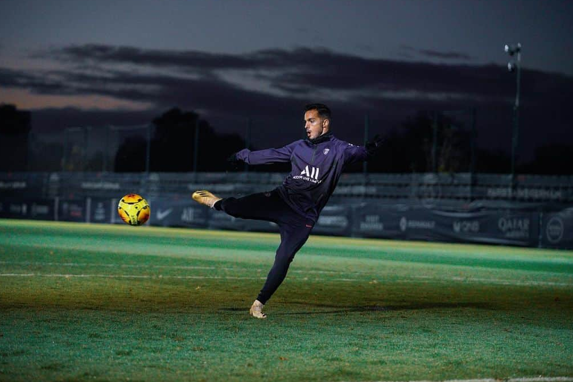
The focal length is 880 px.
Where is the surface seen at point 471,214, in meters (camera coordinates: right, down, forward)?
(6.90, 0.87, 32.88)

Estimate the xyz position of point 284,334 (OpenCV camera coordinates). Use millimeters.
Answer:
(-21, 1360, 8373)

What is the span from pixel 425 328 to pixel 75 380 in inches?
166

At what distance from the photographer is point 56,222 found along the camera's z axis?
47.6 metres

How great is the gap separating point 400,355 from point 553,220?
81.0ft

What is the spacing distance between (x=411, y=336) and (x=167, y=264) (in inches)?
395

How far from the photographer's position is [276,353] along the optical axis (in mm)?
7291

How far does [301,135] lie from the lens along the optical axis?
4761cm

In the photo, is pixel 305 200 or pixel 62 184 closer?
pixel 305 200

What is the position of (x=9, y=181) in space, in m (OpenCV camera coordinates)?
(-18.58, -0.61, 59.32)

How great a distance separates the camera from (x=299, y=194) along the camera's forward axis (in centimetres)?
951

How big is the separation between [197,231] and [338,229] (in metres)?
6.38

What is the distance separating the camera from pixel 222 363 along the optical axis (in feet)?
22.3

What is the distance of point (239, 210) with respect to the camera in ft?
31.2

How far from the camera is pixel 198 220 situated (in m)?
42.6

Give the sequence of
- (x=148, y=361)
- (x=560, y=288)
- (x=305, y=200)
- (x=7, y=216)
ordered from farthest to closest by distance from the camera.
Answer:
1. (x=7, y=216)
2. (x=560, y=288)
3. (x=305, y=200)
4. (x=148, y=361)

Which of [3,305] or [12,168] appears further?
[12,168]

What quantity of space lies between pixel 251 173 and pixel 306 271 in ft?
104

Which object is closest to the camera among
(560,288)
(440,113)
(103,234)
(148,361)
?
(148,361)

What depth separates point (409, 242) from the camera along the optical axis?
34.1 m

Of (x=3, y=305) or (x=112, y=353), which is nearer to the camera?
(x=112, y=353)

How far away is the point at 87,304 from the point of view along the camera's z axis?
1030 centimetres

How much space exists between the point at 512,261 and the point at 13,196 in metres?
42.8
